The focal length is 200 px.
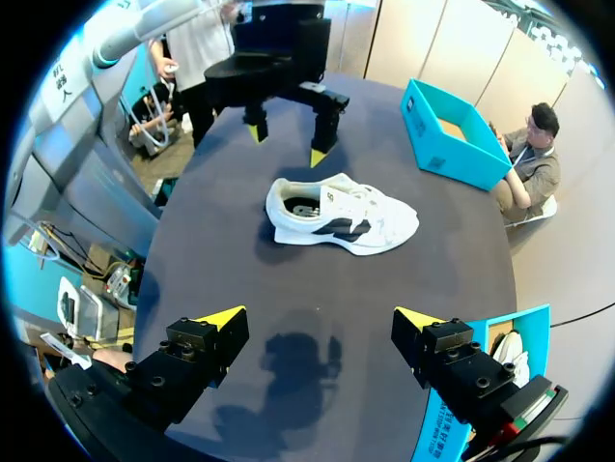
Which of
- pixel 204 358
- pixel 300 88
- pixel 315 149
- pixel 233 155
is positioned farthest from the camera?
pixel 233 155

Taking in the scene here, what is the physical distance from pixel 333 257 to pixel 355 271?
1.93 inches

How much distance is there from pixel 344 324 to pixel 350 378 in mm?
104

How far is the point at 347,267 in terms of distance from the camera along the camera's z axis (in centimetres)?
36.9

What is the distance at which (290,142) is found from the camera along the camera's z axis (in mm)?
509

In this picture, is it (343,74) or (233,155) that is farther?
(343,74)

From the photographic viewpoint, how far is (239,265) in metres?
0.367

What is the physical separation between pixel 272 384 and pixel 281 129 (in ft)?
2.005

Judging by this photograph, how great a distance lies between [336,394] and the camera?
26.7cm

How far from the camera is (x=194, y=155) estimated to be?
19.50 inches

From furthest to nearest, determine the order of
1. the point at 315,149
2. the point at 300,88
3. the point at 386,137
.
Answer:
the point at 386,137
the point at 315,149
the point at 300,88

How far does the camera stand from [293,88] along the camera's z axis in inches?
5.38

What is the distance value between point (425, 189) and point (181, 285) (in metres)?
0.609

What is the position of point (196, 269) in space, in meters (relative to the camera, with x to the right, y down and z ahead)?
(-0.224, 0.074, 0.361)

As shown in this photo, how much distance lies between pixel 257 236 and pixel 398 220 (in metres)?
0.271

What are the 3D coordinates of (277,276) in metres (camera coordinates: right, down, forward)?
(-0.055, 0.083, 0.360)

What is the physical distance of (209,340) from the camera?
0.069m

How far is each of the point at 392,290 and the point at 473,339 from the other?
0.809ft

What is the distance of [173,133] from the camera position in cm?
171.9

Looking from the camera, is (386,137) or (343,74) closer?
(386,137)

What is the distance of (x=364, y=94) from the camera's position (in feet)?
2.165

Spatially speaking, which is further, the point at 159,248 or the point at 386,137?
the point at 386,137

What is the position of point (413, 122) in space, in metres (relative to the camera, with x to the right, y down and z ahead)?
(0.328, -0.348, 0.513)
